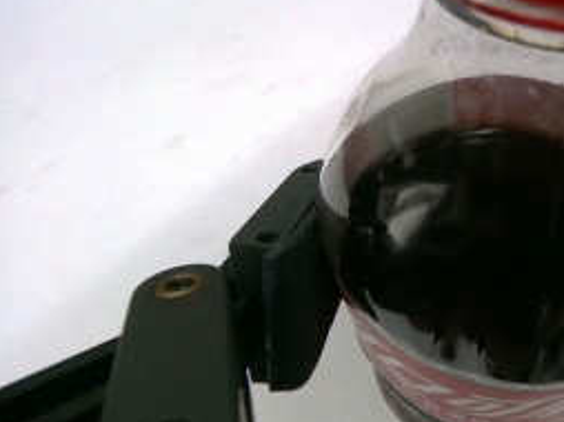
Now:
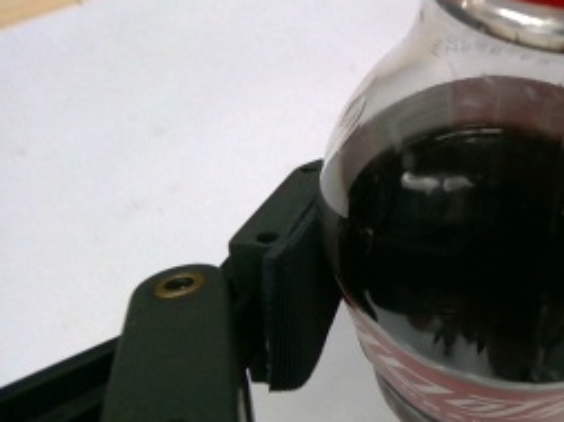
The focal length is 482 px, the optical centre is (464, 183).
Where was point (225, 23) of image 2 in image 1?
[106, 2]
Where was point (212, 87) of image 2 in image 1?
[90, 66]
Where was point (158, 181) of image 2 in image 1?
[30, 160]
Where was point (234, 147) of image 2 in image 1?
[113, 121]
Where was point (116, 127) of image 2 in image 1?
out of view
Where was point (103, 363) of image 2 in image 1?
on the gripper
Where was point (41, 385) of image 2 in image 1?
on the gripper
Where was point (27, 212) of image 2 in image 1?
out of view
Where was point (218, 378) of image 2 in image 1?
on the gripper
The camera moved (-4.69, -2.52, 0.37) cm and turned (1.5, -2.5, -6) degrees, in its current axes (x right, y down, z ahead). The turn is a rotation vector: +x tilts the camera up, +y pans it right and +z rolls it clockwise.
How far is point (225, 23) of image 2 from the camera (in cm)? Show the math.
In image 1: (106, 2)
Lens distortion: small
With the camera's turn undone = (106, 2) rotated by (-1.5, 2.5, 6) degrees = (160, -12)
Shift in x = 160 − 225 = -65 px
Pixels from centre = 160 − 464 = -304 px
Depth = (focal length × move right − pixels from centre × move ahead) / shift = (482 × (-4.69) − (-304) × 0.37) / (-65) = (-2260.58 − (-112.48)) / (-65) = -2148.1 / (-65) = 33.0 cm
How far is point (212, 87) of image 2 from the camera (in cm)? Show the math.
In image 1: (90, 66)
Lens distortion: small
With the camera's turn undone = (90, 66) rotated by (-1.5, 2.5, 6) degrees = (138, 47)
Shift in x = 138 − 212 = -74 px
Pixels from centre = 138 − 464 = -326 px
Depth = (focal length × move right − pixels from centre × move ahead) / shift = (482 × (-4.69) − (-326) × 0.37) / (-74) = (-2260.58 − (-120.62)) / (-74) = -2139.96 / (-74) = 28.9 cm
